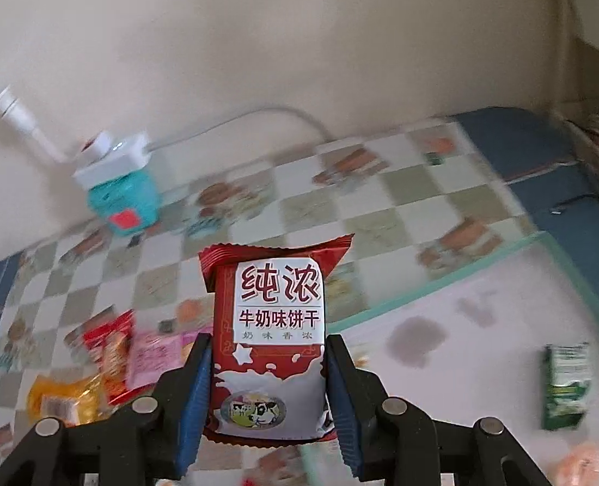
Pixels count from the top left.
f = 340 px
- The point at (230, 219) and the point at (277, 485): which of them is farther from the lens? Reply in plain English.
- In this photo, of the point at (230, 219) and the point at (277, 485), the more distant one is the point at (230, 219).
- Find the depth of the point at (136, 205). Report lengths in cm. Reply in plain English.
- In camera coordinates, the point at (136, 205) has a depth of 41.3 centimeters.
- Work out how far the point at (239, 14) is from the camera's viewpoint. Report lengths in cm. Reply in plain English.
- The range from the camera to the point at (239, 14) is 32.8 centimeters.
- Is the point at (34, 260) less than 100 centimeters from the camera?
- yes
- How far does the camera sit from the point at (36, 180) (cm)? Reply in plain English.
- The point at (36, 180) has a depth from the camera of 41.4 centimeters.
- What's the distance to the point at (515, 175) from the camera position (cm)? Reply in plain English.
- The depth of the point at (515, 175) is 36.6 centimeters.
